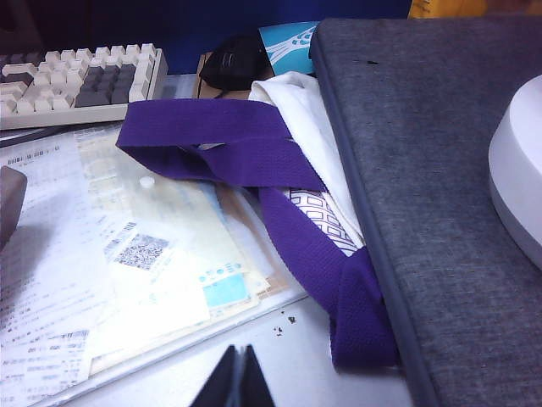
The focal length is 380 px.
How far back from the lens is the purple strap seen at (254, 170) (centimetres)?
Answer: 26.2
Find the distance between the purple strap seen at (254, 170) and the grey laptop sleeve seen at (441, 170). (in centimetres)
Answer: 12.2
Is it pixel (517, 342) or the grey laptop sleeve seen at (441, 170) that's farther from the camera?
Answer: grey laptop sleeve seen at (441, 170)
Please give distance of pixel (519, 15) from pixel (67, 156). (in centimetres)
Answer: 48.8
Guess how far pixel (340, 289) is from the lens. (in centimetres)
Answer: 21.8
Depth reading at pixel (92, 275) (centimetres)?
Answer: 26.3
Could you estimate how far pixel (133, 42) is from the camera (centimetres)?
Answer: 54.3
